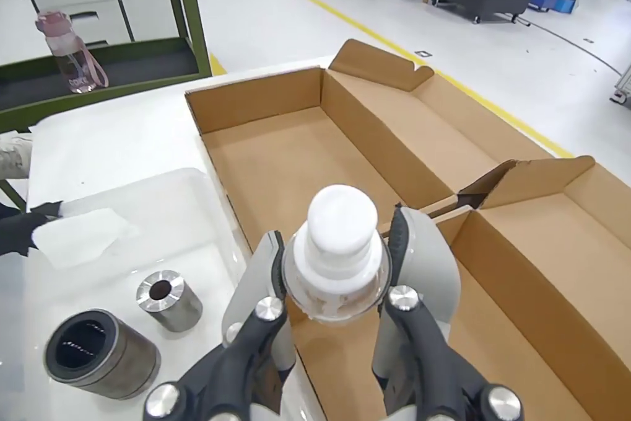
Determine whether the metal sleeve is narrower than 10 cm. Yes
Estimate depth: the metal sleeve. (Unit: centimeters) Approximately 19.0 cm
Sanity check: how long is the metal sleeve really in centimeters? Approximately 8.1 cm
